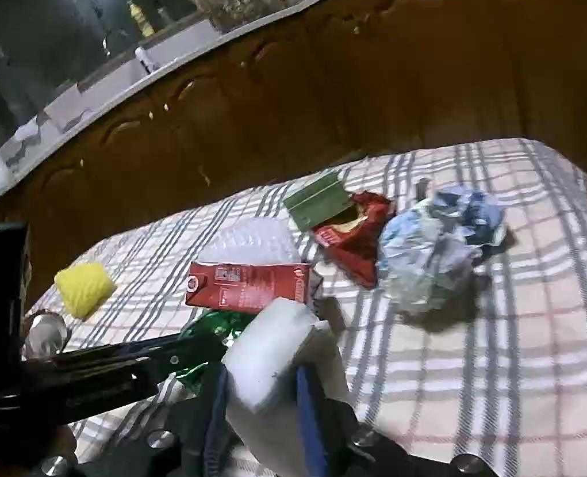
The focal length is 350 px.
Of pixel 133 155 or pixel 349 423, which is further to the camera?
pixel 133 155

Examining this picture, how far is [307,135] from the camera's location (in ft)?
4.984

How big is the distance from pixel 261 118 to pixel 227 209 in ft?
3.508

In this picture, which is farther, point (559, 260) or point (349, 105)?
point (349, 105)

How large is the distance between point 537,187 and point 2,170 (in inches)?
76.54

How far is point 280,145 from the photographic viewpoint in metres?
1.502

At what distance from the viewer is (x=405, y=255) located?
0.188 metres

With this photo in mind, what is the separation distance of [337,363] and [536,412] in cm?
10.8

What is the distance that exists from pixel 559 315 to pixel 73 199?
63.17 inches

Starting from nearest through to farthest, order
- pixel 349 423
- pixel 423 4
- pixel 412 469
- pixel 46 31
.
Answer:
1. pixel 412 469
2. pixel 349 423
3. pixel 423 4
4. pixel 46 31

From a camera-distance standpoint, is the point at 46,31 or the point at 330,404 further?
the point at 46,31

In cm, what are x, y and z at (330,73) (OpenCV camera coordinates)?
(17.2, -71.2, 140.6)

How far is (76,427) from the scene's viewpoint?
0.778 ft

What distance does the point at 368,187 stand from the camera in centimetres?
36.5

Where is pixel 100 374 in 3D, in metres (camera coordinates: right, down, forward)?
(-0.084, 0.058, 0.130)

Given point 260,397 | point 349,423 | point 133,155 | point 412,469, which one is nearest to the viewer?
point 412,469

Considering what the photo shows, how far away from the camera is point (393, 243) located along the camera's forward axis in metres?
0.194

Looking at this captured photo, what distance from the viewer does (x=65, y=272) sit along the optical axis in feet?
1.366

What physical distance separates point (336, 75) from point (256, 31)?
14.73 inches

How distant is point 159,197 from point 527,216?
1.427 meters

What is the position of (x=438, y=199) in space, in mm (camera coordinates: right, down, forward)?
(105, -30, 242)

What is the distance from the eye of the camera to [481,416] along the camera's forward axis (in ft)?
0.453

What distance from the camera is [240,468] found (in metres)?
0.167
